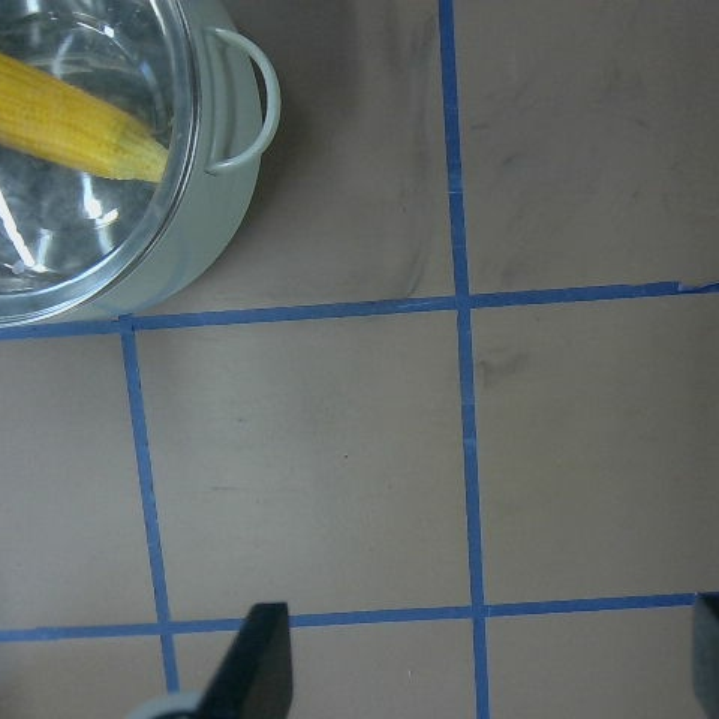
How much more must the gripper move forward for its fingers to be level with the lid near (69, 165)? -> 27.2 cm
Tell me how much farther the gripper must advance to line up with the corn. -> 25.7 cm
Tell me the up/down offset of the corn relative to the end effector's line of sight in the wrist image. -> up: 17.7 cm
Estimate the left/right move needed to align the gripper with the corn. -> left: 24.2 cm
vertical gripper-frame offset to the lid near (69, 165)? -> up: 15.1 cm
